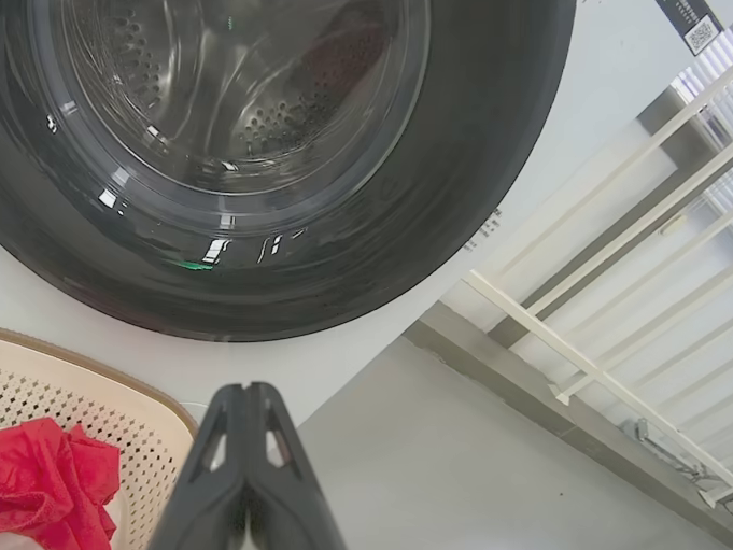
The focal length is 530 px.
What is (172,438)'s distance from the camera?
0.524 m

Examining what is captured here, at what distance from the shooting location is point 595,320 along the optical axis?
1804 mm

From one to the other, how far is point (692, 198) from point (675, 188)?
56mm

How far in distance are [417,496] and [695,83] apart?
4.029ft

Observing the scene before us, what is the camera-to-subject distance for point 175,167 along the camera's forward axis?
0.466 m

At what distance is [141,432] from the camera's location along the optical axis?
0.531m

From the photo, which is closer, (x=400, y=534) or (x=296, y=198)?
(x=296, y=198)

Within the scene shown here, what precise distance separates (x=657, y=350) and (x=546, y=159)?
1.610 m

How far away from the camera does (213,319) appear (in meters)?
0.467

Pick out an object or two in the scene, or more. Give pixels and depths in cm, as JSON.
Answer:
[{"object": "door", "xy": [220, 93], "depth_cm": 44.4}, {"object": "white railing", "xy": [705, 286], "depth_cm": 172.7}]

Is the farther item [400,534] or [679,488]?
[679,488]

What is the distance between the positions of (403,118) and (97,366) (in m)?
0.381

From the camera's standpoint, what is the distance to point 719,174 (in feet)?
5.213

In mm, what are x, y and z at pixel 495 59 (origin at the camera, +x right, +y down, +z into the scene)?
(89, -151, 399)

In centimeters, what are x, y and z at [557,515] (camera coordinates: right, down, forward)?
(46.4, 59.3, 134.6)

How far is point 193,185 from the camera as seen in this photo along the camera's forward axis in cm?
47.4

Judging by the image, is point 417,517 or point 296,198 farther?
point 417,517

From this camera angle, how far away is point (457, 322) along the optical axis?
1.754 m
